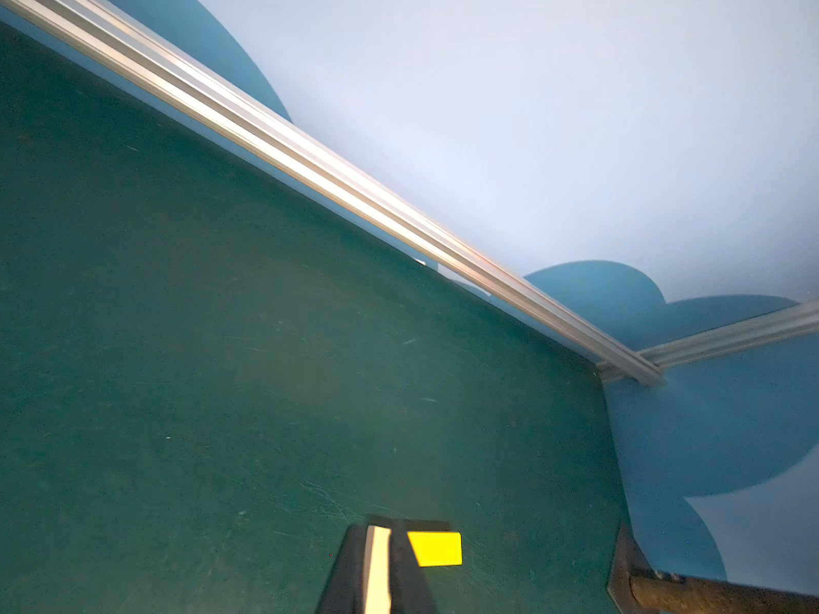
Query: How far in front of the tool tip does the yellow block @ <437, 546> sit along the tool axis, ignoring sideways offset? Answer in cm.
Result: About 16 centimeters, forward only.
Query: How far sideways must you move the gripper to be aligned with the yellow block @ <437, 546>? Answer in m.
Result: It comes to 0.07 meters right.
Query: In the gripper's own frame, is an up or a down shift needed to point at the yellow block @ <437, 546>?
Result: Go down.
